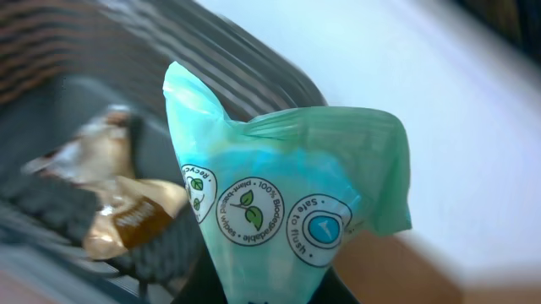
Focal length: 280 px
Depth to the spot at pixel (524, 164), please.
Answer:
About 432 millimetres
What's the camera's distance to the spot at pixel (467, 157)?
Answer:
About 455 millimetres
In this picture, how far from the camera is the spot at pixel (63, 215)?
Answer:
About 383 millimetres
Compute the depth of the spot at pixel (380, 74) in camera coordinates.
Answer:
About 418 millimetres
How far from the camera would you say the spot at pixel (516, 93) is?
Answer:
About 381 millimetres
Report the point-to-point distance between the spot at pixel (516, 93) and the spot at pixel (524, 164).
Answer:
About 129 millimetres
Depth to the spot at pixel (327, 29), please.
Answer:
About 409 millimetres
